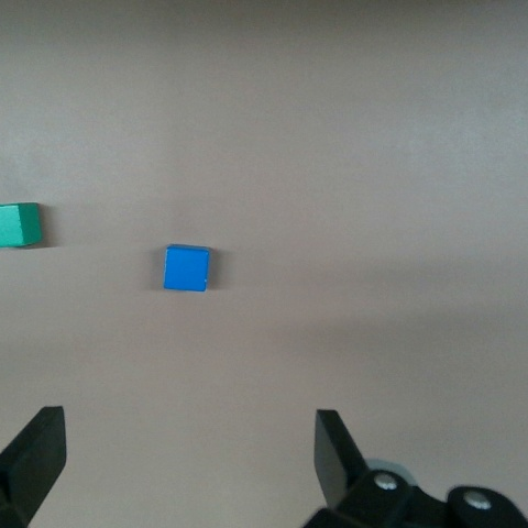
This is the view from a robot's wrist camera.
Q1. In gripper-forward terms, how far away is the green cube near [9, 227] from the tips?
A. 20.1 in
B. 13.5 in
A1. B. 13.5 in

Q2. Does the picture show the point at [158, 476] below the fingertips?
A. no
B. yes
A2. B. yes

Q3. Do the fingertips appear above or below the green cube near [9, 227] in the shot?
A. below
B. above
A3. A. below

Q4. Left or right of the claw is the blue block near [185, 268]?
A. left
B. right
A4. A. left

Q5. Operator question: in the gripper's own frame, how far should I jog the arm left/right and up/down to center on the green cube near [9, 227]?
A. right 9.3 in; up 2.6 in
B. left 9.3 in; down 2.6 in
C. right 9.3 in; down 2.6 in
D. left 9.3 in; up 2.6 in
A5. D. left 9.3 in; up 2.6 in

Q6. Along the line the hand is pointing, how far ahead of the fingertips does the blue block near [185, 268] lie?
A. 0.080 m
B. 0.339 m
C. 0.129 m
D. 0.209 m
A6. B. 0.339 m

